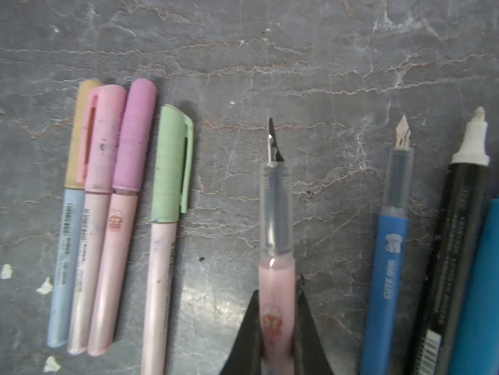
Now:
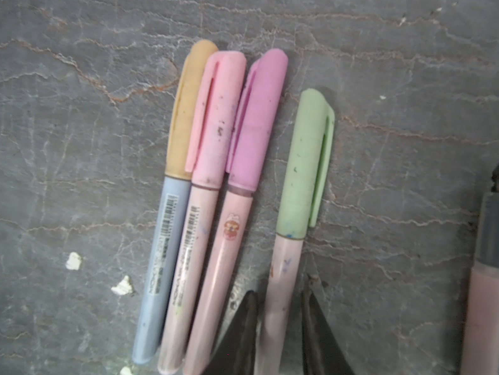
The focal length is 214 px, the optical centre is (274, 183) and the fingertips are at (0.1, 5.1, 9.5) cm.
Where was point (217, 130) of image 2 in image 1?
[100, 146]
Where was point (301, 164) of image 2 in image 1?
[161, 163]
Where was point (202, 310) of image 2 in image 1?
[99, 292]
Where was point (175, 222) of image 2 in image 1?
[75, 224]
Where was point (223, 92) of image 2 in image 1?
[102, 116]
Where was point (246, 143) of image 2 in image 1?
[122, 153]
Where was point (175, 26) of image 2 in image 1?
[76, 72]
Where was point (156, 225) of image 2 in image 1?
[60, 229]
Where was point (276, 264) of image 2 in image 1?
[151, 246]
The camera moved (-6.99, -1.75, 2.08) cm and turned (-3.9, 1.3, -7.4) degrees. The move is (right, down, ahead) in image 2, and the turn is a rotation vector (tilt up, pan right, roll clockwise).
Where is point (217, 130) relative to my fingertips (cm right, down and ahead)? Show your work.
Match in image 1: (100, 146)
Lens distortion: small
With the camera's turn undone = (100, 146) rotated by (3.9, -1.3, 7.4) degrees = (96, 107)
Disparity in x = 96 − 217 = -121 px
Pixels from centre = 96 − 274 = -178 px
Depth = (focal length × move right − pixels from centre × move ahead) / disparity = (214 × (-6.99) − (-178) × 2.08) / (-121) = (-1495.86 − (-370.24)) / (-121) = -1125.62 / (-121) = 9.3 cm
Right of the camera ≈ -2.5 cm
Down from the camera ≈ -2.1 cm
Offset = (right, down, depth) − fingertips = (-2.5, -2.1, 9.3) − (0.1, 5.1, 9.5) = (-2.6, -7.2, -0.2) cm
Between the fingers? no
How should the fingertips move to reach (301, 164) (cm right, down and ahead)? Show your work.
Match in image 1: (161, 163)
Lens distortion: small
With the camera's turn undone = (161, 163) rotated by (3.9, -1.3, 7.4) degrees = (158, 133)
Disparity in x = 158 − 301 = -143 px
Pixels from centre = 158 − 274 = -116 px
Depth = (focal length × move right − pixels from centre × move ahead) / disparity = (214 × (-6.99) − (-116) × 2.08) / (-143) = (-1495.86 − (-241.28)) / (-143) = -1254.58 / (-143) = 8.8 cm
Right of the camera = (x − centre x) × depth / focal length = (301 − 274) × 8.8 / 214 = 1.1 cm
Down from the camera = (y − centre y) × depth / focal length = (164 − 183) × 8.8 / 214 = -0.8 cm
Offset = (right, down, depth) − fingertips = (1.1, -0.8, 8.8) − (0.1, 5.1, 9.5) = (1.0, -5.9, -0.7) cm
Between the fingers? no
